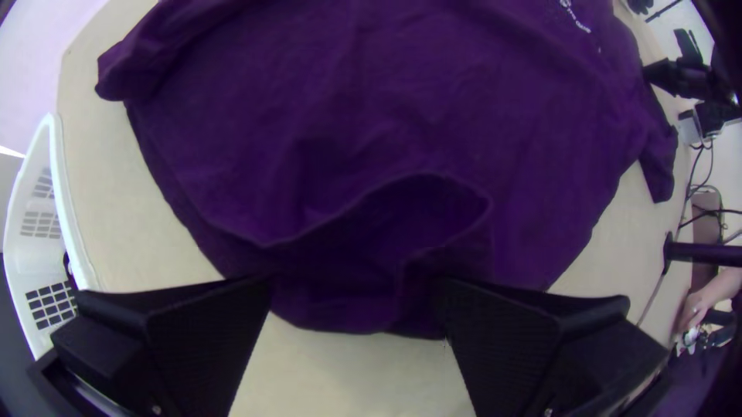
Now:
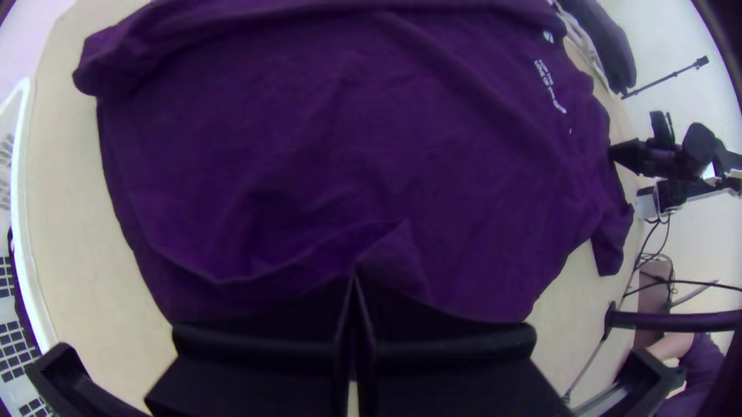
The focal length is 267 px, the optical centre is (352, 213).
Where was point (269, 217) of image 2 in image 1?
[315, 167]
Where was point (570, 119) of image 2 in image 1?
[596, 38]
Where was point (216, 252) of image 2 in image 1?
[269, 209]
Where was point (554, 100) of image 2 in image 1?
[576, 20]
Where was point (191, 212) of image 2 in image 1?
[239, 178]
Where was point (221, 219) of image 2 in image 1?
[269, 177]
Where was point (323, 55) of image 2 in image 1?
[337, 12]
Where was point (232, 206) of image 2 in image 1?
[278, 163]
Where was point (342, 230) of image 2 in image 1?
[389, 167]
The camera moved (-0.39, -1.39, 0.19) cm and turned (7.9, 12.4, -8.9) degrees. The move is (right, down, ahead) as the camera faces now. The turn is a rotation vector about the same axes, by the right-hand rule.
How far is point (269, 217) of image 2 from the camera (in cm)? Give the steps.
Same point in image 1: (315, 167)
Lens distortion: small
Corrected for the turn = (315, 167) rotated by (-7.9, -12.4, 8.9) degrees = (260, 193)
Disparity in y = 193 − 217 = -24 px
Pixels from centre = 193 − 213 = -20 px
Depth = (focal length × move down − pixels from centre × move ahead) / disparity = (267 × (-1.39) − (-20) × 0.19) / (-24) = (-371.13 − (-3.8)) / (-24) = -367.33 / (-24) = 15.3 cm
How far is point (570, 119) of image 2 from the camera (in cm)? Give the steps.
Same point in image 1: (596, 38)
Lens distortion: too large to triangulate
Depth ≈ 24.5 cm
